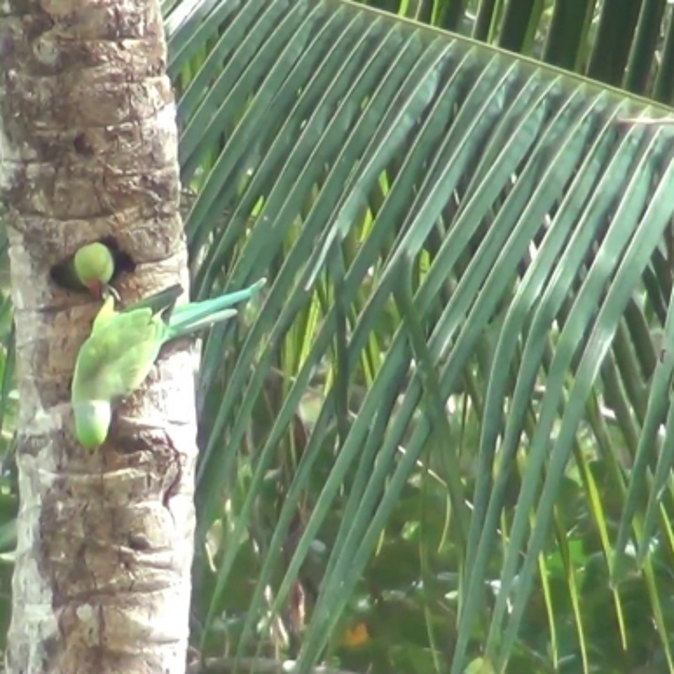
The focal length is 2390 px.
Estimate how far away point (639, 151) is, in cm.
367.6
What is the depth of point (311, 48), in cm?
406.6
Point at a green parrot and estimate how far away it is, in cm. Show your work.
Position in the image: (135, 350)
Opposite edges: (72, 405), (264, 280)
Apparent size = sqrt((264 - 72)**2 + (405 - 280)**2) = 229 px
True size ~ 31.0 cm
Depth = focal length * true size / apparent size = 2390 * 31.0 / 229 = 323.5 cm
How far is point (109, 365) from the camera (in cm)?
321.8
